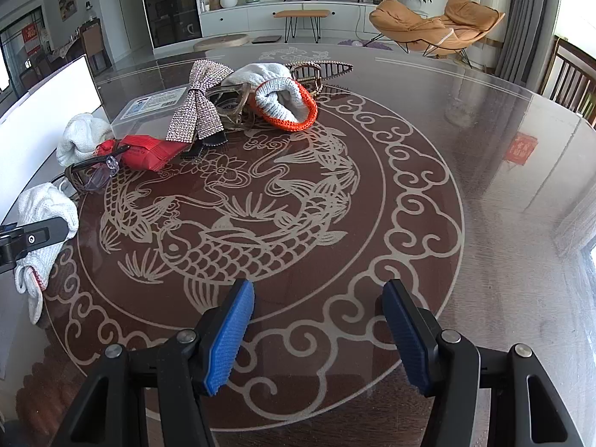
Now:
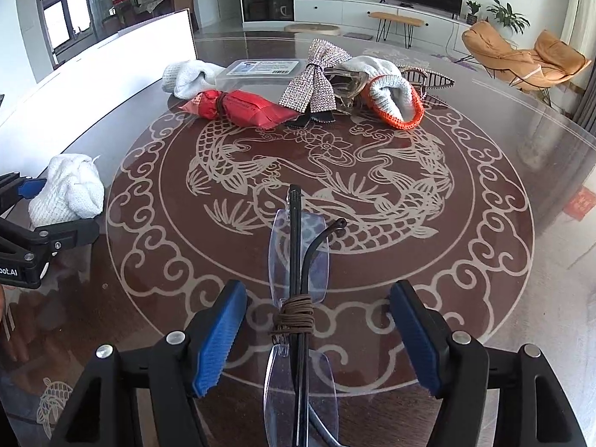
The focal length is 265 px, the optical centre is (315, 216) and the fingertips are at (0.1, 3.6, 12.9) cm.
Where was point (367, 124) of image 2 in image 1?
[261, 135]
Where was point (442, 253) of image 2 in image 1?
[355, 255]
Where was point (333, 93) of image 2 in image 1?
[217, 114]
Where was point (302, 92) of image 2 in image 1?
[186, 122]
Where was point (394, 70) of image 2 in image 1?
[281, 72]
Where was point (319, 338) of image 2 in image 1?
[243, 373]
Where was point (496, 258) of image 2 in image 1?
[419, 244]
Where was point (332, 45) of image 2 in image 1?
[213, 63]
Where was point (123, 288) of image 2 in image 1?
[71, 360]
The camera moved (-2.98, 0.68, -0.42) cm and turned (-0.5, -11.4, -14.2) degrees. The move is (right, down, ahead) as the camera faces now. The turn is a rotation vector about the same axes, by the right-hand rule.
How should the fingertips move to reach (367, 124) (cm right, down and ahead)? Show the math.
Same point in image 1: (261, 135)
Lens distortion: too large to triangulate
Depth ≈ 21.8 cm
Right of the camera ≈ 4.5 cm
Down from the camera ≈ -8.1 cm
Offset = (right, down, depth) - fingertips = (4.5, -8.1, 21.8) - (0.1, 3.6, 12.9) = (4.4, -11.7, 8.9) cm
Would closing now pinch that exact spot? no
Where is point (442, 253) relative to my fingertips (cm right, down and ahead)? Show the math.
Same point in image 1: (355, 255)
Lens distortion: too large to triangulate
Depth ≈ 13.9 cm
Right of the camera ≈ 7.3 cm
Down from the camera ≈ 2.1 cm
Offset = (right, down, depth) - fingertips = (7.3, 2.1, 13.9) - (0.1, 3.6, 12.9) = (7.2, -1.5, 1.0) cm
Would closing now pinch that exact spot? no
